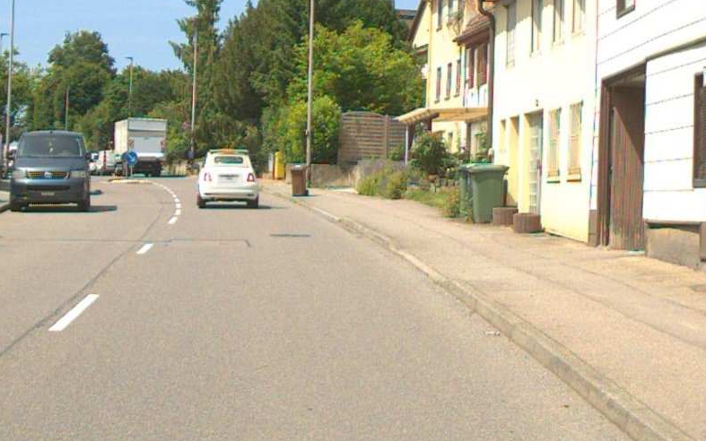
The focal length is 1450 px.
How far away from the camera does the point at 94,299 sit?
14.6 m

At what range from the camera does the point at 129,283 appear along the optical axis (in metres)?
16.5

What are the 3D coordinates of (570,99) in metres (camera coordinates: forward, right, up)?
(23.69, 3.56, 1.88)

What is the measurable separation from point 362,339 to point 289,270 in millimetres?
6586

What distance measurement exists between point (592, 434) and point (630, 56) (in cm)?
1249

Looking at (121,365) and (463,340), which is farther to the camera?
(463,340)

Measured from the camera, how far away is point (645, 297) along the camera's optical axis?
13852mm

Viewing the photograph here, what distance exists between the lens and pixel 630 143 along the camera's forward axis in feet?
70.2

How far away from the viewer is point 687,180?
55.9ft

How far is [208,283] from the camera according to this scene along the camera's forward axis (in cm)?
1656

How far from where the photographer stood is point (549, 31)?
2515 cm

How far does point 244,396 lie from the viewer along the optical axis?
9128 millimetres

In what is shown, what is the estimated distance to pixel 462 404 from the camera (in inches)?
347

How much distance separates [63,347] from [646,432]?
198 inches

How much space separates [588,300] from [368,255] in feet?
25.2

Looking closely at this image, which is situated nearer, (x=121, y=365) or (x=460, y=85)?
(x=121, y=365)

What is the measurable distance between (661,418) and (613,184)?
13807 mm

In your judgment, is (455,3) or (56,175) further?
(455,3)

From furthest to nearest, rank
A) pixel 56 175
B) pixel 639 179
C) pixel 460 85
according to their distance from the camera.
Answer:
pixel 460 85
pixel 56 175
pixel 639 179

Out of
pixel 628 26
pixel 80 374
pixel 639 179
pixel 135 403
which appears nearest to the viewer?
pixel 135 403

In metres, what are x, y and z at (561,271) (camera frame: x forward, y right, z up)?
(16.85, 2.41, -0.56)

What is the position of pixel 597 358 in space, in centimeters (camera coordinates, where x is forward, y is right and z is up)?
(990, 166, -90)

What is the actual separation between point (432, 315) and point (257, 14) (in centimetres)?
6256
